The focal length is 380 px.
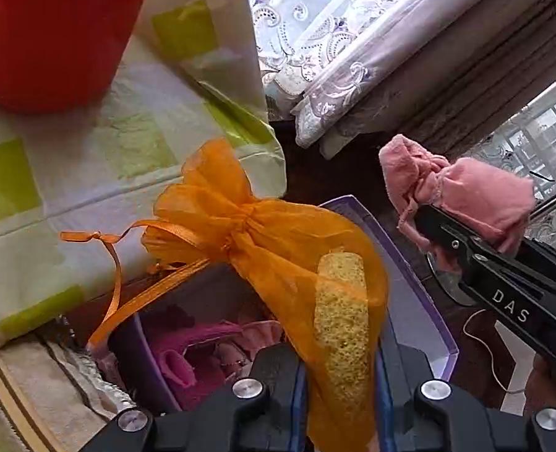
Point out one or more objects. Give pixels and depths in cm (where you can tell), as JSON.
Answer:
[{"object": "round yellow sponge", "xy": [341, 332], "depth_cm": 9.4}, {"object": "pink cloth", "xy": [474, 190], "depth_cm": 19.9}, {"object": "open purple box", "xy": [409, 283], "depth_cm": 43.7}, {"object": "orange mesh pouch", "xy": [282, 246]}]

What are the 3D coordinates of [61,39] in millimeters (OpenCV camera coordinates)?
(-137, -109, 186)

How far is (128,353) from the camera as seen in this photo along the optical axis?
240mm

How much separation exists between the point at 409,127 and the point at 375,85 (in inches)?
25.50

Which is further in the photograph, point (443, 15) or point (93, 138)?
point (443, 15)

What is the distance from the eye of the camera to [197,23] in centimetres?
31.7

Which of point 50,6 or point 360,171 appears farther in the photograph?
point 360,171

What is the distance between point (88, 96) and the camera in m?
0.251

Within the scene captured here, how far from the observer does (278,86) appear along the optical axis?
1303 millimetres

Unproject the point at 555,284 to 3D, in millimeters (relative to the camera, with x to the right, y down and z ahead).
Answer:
(133, 30, 149)

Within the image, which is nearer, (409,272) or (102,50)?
(102,50)

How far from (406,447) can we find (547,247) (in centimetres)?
20.9

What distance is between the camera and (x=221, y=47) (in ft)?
1.076

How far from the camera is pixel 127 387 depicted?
0.776 ft

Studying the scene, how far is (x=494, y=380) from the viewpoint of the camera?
1357mm

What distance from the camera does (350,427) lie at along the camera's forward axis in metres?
0.093

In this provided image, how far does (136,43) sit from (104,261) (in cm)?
22.2

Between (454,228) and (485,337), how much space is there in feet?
5.265
